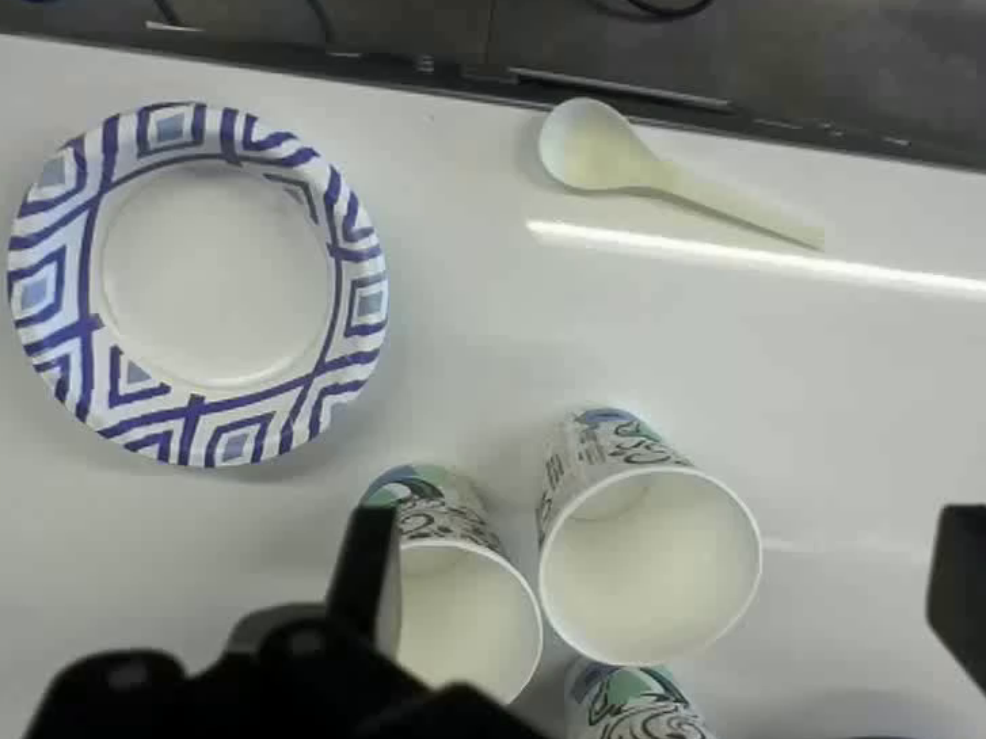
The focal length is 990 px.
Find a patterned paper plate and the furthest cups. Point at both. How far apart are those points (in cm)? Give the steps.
Patterned paper plate: at (200, 281), depth ~ 43.7 cm
Furthest cups: at (640, 727), depth ~ 44.9 cm
Difference across the image ~ 28.0 cm
Depth difference = 44.9 - 43.7 = 1.2 cm
Distance = sqrt(difference across the image**2 + depth difference**2) = sqrt(28.0**2 + 1.2**2) = 28.0 cm
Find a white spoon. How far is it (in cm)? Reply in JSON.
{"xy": [654, 167], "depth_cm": 43.8}
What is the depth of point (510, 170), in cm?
43.7
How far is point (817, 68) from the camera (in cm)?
132.0
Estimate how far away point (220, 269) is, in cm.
43.6
